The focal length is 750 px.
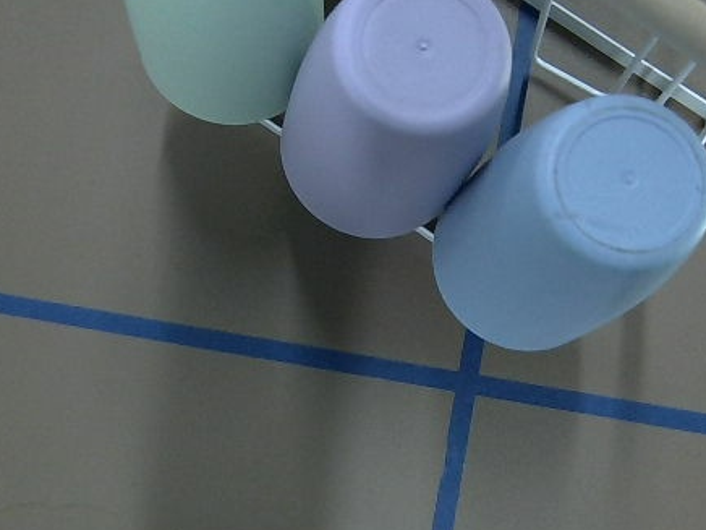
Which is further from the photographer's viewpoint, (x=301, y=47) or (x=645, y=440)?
(x=645, y=440)

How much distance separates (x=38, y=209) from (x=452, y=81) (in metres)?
0.247

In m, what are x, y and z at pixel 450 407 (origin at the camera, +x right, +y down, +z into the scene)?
(0.047, 0.068, 0.355)

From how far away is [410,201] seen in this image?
0.860ft

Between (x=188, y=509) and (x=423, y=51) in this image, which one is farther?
(x=188, y=509)

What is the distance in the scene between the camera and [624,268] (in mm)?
208

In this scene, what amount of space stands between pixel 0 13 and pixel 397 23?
264 millimetres

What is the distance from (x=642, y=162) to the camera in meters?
0.209

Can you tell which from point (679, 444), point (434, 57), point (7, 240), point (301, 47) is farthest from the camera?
point (7, 240)

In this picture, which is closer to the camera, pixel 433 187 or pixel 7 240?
pixel 433 187

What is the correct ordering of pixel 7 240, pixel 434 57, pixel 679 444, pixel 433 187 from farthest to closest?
pixel 7 240, pixel 679 444, pixel 433 187, pixel 434 57

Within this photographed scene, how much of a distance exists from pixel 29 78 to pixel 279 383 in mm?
198

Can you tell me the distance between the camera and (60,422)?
0.365 m

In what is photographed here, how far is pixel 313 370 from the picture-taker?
36.1 cm

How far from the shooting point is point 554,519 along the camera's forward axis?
1.141 ft

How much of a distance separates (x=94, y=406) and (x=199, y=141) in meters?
0.139

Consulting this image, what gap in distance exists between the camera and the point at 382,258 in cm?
36.4

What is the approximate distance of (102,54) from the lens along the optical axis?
0.382 m

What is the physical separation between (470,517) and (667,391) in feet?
0.367

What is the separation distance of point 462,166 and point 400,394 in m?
0.150

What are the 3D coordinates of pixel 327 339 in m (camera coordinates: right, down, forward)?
(-0.012, 0.036, 0.362)

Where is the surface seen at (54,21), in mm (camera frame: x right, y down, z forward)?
(-151, -123, 385)

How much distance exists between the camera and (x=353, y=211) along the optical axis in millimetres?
276
